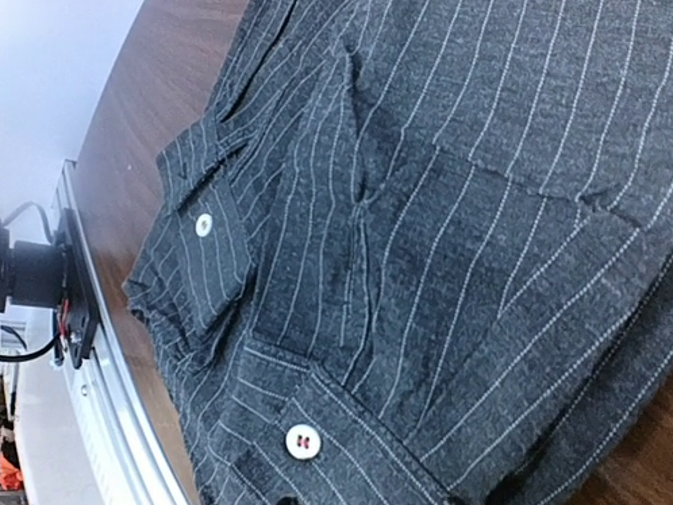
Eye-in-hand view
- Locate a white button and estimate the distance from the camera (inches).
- [303, 443], 5.3 inches
